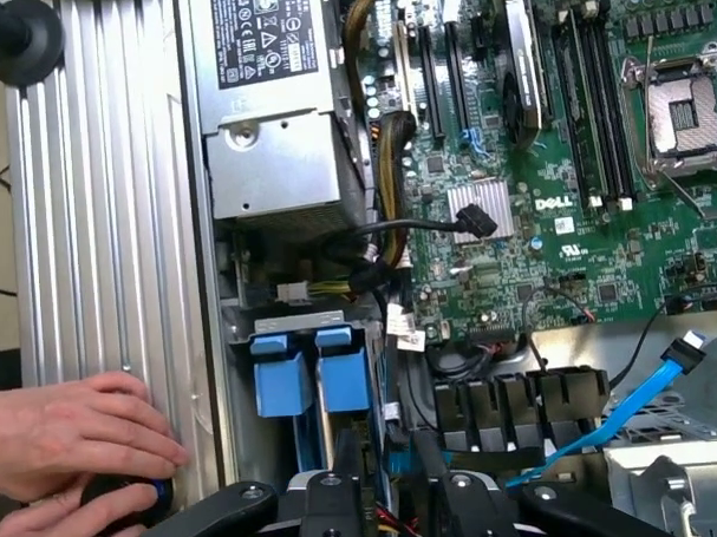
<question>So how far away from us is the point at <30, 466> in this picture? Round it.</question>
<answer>31 cm</answer>
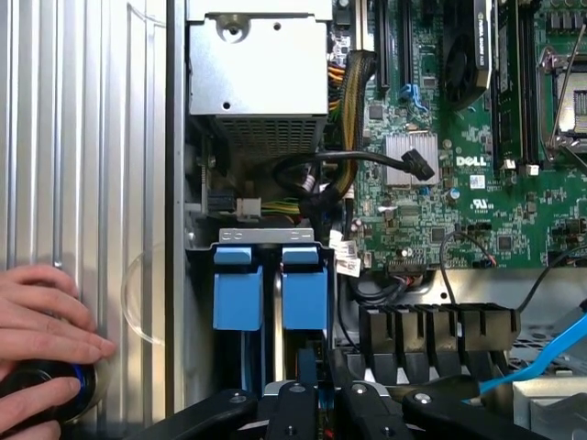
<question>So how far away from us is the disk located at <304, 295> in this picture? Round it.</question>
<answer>17 cm</answer>
